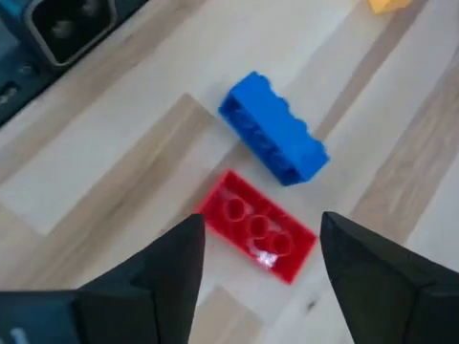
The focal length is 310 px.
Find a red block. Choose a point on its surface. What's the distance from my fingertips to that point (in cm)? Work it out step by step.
Where the fingertips would meet: pixel (263, 225), depth ~ 10.9 cm
Red block: pixel (257, 227), depth ~ 16.6 cm
Forward = object depth - fingertip depth = 16.6 - 10.9 = 5.7 cm
Right of the fingertips ~ 0.3 cm
Down from the fingertips ~ 1.1 cm
Total distance = sqrt(forward**2 + right**2 + down**2) = sqrt(5.7**2 + 0.3**2 + 1.1**2) = 5.8 cm
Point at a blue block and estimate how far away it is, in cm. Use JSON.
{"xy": [273, 128], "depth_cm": 16.4}
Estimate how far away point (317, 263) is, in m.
0.19
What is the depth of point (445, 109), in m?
0.23
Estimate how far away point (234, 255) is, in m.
0.18
